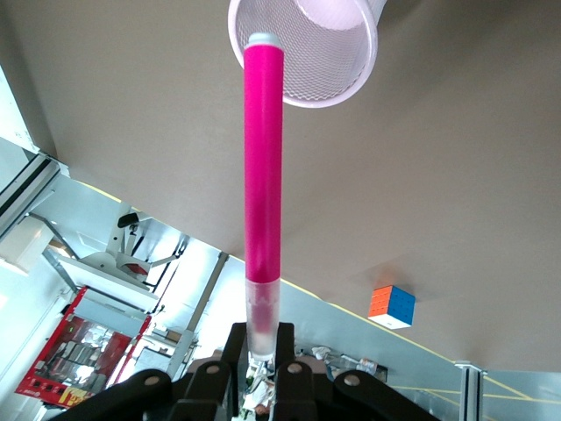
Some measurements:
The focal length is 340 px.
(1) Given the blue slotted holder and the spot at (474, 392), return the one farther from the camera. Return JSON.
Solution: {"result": null}
(2) What's the camera depth reading for the colour cube in cm? Return JSON.
Solution: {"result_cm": 63.3}
(3) How distant is the spot at (326, 132) from the spot at (243, 236) in cm? Return JSON.
Solution: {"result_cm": 35.0}
